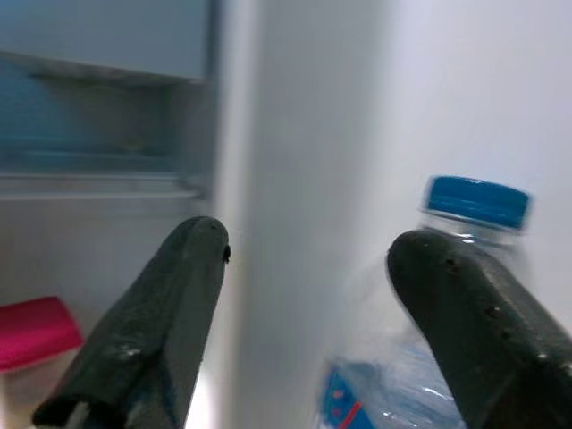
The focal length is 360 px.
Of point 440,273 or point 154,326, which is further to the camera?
point 440,273

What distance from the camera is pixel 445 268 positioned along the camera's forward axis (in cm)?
7.7

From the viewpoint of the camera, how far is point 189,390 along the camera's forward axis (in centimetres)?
7.0

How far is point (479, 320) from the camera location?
66 mm

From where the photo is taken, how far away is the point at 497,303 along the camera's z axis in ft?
0.210

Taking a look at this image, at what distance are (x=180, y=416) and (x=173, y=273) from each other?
0.083 feet

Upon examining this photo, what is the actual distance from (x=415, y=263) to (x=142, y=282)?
0.063m

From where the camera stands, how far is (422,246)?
0.286 feet

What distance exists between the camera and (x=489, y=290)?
66 mm

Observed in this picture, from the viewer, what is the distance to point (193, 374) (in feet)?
0.234

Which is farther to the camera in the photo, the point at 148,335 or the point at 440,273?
the point at 440,273

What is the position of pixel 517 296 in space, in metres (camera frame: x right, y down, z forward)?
(0.041, 0.015, 0.064)

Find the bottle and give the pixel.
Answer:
(406, 380)

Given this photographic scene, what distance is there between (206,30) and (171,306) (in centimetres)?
30.7

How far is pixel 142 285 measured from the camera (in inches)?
2.60

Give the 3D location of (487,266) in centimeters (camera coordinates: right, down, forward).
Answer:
(3.9, 1.1, 7.0)
